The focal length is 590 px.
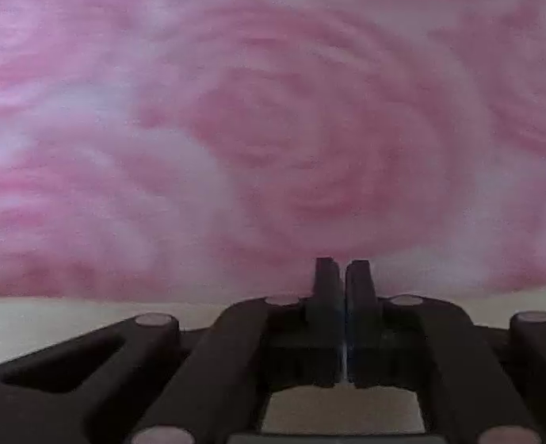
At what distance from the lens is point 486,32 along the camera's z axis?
22.7cm

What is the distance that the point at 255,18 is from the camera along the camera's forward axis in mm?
236

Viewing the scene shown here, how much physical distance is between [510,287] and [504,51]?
0.347 ft

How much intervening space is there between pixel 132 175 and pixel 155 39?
0.227 feet

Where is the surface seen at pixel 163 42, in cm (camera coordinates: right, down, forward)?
(-4.6, -7.3, 23.3)

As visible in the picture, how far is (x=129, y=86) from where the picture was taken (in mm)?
221

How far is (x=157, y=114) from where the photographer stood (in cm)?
21.3

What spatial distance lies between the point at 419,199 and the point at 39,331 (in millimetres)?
127

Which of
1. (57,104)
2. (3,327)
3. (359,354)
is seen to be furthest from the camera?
(57,104)

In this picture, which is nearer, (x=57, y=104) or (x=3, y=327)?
(x=3, y=327)

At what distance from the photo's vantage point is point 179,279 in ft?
0.585

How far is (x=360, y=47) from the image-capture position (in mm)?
225

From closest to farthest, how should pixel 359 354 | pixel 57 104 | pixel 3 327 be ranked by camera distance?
pixel 359 354
pixel 3 327
pixel 57 104

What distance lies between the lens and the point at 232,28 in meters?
0.234

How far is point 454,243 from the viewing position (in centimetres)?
17.9

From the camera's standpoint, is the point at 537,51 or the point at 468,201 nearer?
the point at 468,201

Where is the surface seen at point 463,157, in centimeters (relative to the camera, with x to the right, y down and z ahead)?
(6.6, -2.2, 19.6)

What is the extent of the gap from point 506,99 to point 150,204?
136mm

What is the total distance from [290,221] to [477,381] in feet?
0.379

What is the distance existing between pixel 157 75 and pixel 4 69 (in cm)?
7.3

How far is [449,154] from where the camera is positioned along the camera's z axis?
0.197m

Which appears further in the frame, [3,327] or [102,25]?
[102,25]

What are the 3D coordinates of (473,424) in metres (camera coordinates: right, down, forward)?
(0.023, 0.025, 0.066)
